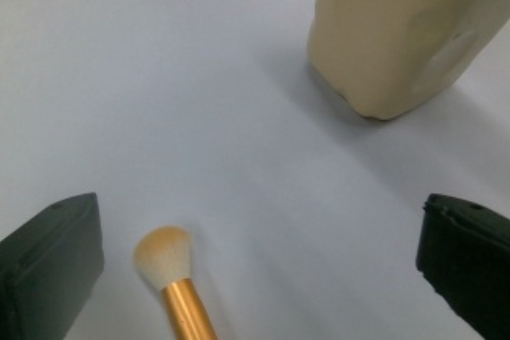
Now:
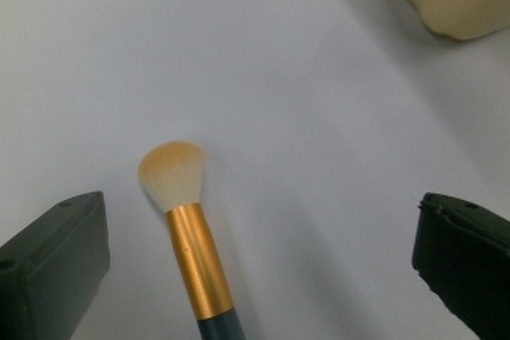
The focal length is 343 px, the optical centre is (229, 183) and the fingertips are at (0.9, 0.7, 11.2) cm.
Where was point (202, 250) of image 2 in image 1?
[196, 322]
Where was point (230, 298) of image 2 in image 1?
out of view
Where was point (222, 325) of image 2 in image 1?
out of view
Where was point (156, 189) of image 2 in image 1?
[150, 270]
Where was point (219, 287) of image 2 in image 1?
out of view
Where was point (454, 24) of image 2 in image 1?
[376, 107]
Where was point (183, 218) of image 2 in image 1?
[176, 292]
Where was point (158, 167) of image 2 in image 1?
[150, 250]
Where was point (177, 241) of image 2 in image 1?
[172, 315]
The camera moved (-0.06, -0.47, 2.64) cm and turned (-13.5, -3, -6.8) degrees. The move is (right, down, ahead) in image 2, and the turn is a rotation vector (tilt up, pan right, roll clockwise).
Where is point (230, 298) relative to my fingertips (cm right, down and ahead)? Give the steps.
Same point in image 1: out of view, so can't triangulate
Estimated depth ≈ 14.2 cm
Right of the camera = (x - centre x) · depth / focal length = (230 - 229) · 14.2 / 343 = 0.0 cm
Down from the camera = (y - centre y) · depth / focal length = (298 - 183) · 14.2 / 343 = 4.8 cm
From the fingertips = (right, down, depth) - fingertips = (0.0, 4.8, 14.2) - (0.9, 0.7, 11.2) = (-0.9, 4.1, 3.0) cm
Would the fingertips close on that exact spot? no
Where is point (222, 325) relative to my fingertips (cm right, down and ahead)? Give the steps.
Same point in image 1: out of view, so can't triangulate
Estimated depth ≈ 13.6 cm
Right of the camera = (x - centre x) · depth / focal length = (222 - 229) · 13.6 / 343 = -0.3 cm
Down from the camera = (y - centre y) · depth / focal length = (325 - 183) · 13.6 / 343 = 5.6 cm
From the fingertips = (right, down, depth) - fingertips = (-0.3, 5.6, 13.6) - (0.9, 0.7, 11.2) = (-1.2, 4.9, 2.4) cm
Would the fingertips close on that exact spot? no
